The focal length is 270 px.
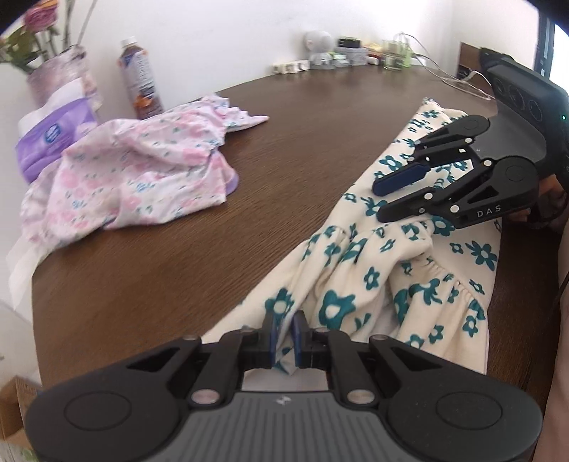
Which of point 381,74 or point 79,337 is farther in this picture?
point 381,74

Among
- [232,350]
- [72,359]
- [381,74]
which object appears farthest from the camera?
[381,74]

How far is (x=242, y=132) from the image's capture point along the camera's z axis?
37.4 cm

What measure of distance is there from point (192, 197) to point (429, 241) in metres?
0.228

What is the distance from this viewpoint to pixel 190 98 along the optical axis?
1.784ft

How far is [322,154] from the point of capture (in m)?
0.313

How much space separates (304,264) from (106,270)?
7.87 inches

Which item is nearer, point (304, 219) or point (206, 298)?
point (206, 298)

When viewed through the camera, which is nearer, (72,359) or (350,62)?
(72,359)

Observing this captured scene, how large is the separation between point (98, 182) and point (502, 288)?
1.521 ft

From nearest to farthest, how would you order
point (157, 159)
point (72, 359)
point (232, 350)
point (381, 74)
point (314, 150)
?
point (232, 350)
point (72, 359)
point (157, 159)
point (314, 150)
point (381, 74)

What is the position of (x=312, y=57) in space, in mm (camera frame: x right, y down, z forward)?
(87, -614, 641)

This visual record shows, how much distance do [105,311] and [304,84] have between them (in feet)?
2.010

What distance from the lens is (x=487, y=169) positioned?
0.159 metres

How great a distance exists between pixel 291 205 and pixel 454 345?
0.190m

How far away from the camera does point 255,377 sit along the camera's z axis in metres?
0.158

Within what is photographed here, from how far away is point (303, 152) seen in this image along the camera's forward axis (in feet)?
1.048

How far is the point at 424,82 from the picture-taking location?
58.7cm

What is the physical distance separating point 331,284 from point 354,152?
0.724 feet

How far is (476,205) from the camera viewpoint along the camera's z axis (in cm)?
15.3

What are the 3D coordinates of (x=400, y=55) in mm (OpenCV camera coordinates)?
(412, -716, 664)

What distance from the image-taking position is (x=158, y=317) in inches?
7.48

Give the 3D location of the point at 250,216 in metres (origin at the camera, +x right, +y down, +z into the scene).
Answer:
(-0.033, -0.039, 0.251)
